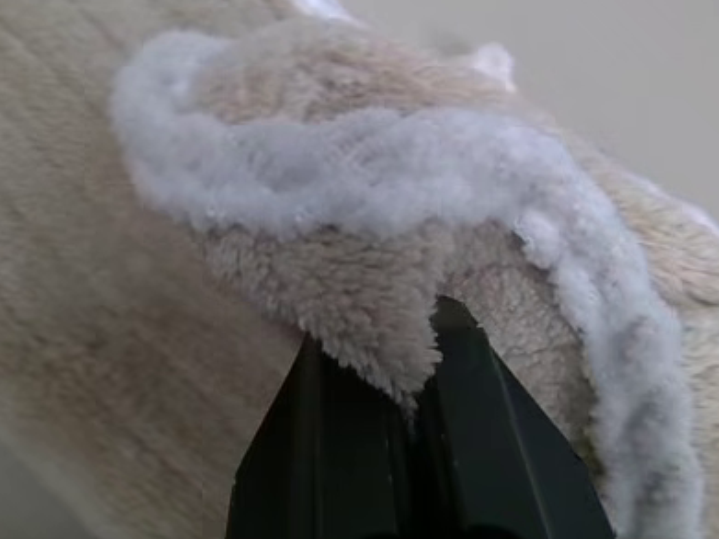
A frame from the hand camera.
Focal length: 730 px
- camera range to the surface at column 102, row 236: 9.7 centimeters
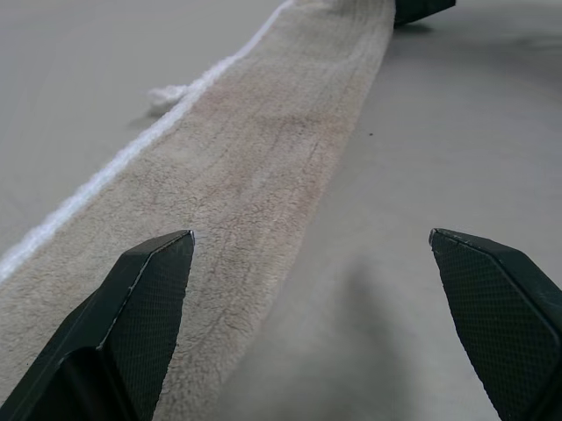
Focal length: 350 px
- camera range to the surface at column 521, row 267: 6.9 centimeters
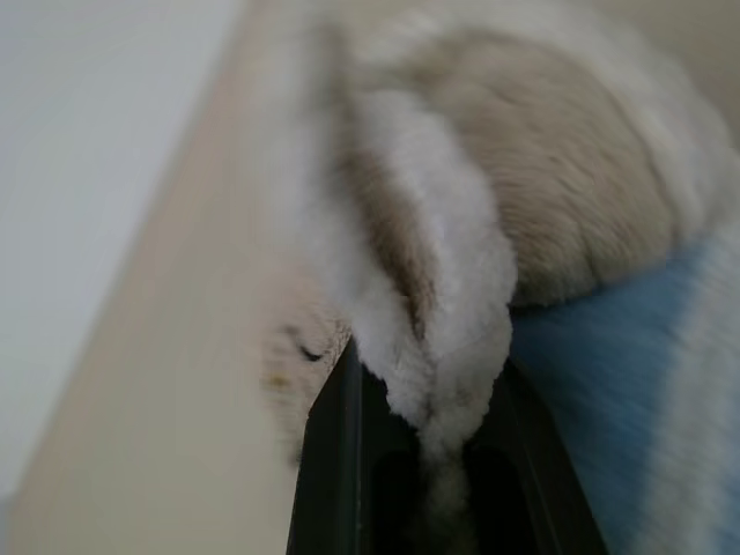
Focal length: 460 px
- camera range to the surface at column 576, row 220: 8.0 centimeters
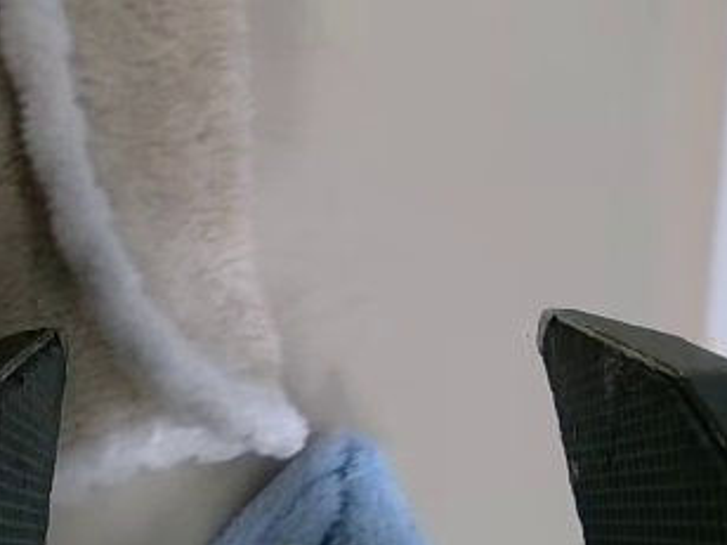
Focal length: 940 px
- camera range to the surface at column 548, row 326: 10.6 centimeters
